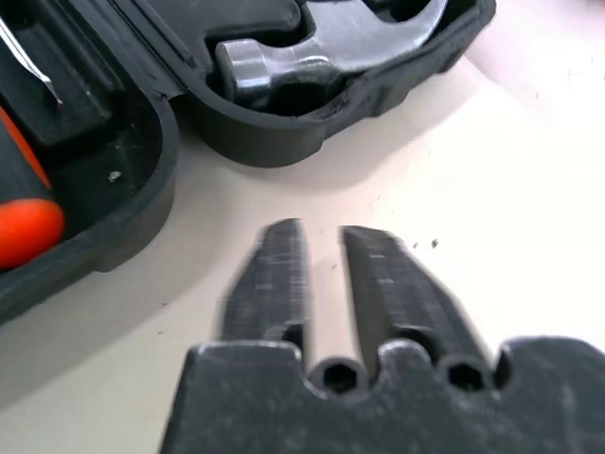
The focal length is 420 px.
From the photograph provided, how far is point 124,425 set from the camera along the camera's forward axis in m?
0.10

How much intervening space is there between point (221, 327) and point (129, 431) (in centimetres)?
5.0

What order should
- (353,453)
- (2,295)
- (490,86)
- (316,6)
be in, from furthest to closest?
(490,86)
(316,6)
(2,295)
(353,453)

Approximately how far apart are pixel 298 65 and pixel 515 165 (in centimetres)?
9.6

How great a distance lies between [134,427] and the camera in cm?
9.8

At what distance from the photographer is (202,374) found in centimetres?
5.4

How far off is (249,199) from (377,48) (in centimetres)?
7.0

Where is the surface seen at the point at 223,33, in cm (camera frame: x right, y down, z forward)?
(-2.6, -6.4, 13.6)

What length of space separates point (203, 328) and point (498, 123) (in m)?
0.15

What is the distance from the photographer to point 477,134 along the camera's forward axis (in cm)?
17.2

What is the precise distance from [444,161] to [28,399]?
0.15 m

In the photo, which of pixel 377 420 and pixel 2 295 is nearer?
pixel 377 420

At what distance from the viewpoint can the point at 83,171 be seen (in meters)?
0.12

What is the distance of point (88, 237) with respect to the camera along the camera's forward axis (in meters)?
0.09

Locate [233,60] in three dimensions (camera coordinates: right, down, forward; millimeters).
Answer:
(-22, -53, 131)

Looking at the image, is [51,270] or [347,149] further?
[347,149]

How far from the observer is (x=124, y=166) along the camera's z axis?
125mm

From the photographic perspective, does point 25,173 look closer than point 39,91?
Yes

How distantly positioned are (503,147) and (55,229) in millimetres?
163

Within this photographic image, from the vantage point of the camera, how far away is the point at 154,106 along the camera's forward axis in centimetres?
11.0

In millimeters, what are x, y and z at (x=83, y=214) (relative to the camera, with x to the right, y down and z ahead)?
(-63, -4, 118)

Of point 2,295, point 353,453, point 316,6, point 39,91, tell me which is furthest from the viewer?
point 316,6

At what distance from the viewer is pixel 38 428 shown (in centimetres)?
9.4
